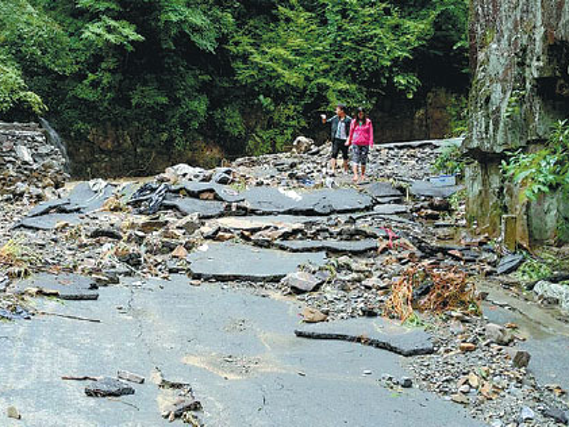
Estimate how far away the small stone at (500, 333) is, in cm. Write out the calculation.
Edge pixels: (484, 330), (513, 339)
True size ~ 22.1 cm
Size in pixels = sqrt((513 - 484)**2 + (339 - 330)**2) = 30 px
Focal length ~ 560 px
Distance from the camera = focal length * true size / size in pixels = 560 * 22.1 / 30 = 412.5 cm
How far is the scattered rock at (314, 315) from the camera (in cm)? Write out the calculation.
Edge pixels: (301, 315), (327, 315)
True size ~ 21.1 cm
Size in pixels = 327 - 301 = 26 px
Distance from the camera = focal length * true size / size in pixels = 560 * 21.1 / 26 = 454.5 cm
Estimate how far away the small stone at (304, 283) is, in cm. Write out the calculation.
Edge pixels: (285, 275), (317, 287)
True size ~ 33.0 cm
Size in pixels = sqrt((317 - 285)**2 + (287 - 275)**2) = 34 px
Distance from the camera = focal length * true size / size in pixels = 560 * 33.0 / 34 = 543.5 cm
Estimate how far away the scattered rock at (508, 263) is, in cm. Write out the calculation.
Edge pixels: (495, 270), (525, 256)
True size ~ 37.4 cm
Size in pixels = sqrt((525 - 495)**2 + (270 - 256)**2) = 33 px
Distance from the camera = focal length * true size / size in pixels = 560 * 37.4 / 33 = 634.7 cm
